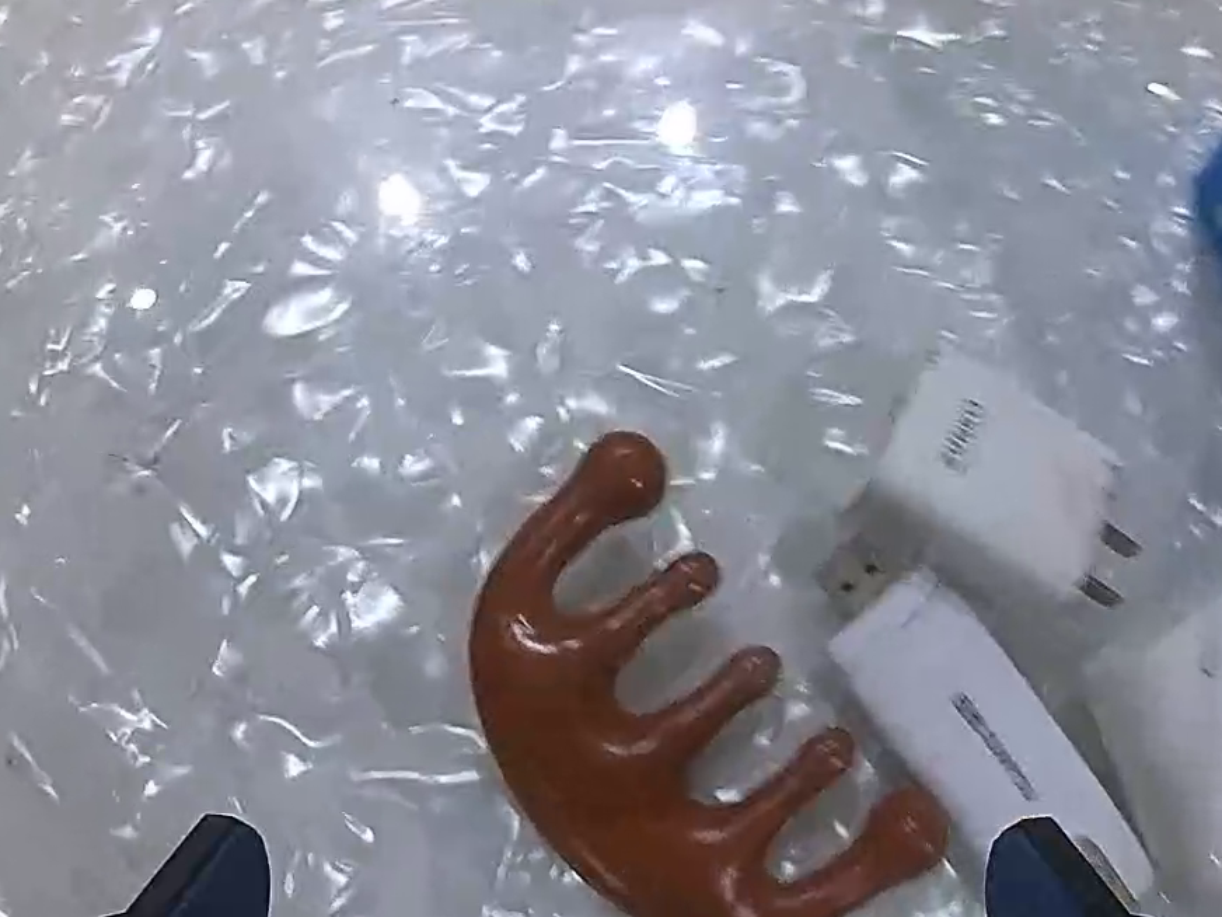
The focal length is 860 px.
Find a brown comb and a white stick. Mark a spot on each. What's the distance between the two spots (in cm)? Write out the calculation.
Brown comb: at (659, 753), depth ≈ 14.2 cm
White stick: at (980, 732), depth ≈ 14.8 cm
Offset across the image ≈ 5.9 cm
Depth offset = 14.8 - 14.2 = 0.6 cm
Straight-line distance = √(offset across the image² + depth offset²) = √(5.9² + 0.6²) = 5.9 cm
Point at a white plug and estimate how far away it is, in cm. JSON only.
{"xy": [995, 487], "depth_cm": 14.5}
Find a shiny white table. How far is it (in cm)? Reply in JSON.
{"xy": [237, 276], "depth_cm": 17.2}
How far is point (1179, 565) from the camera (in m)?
0.177
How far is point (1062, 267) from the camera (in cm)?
18.7
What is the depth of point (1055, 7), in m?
0.205
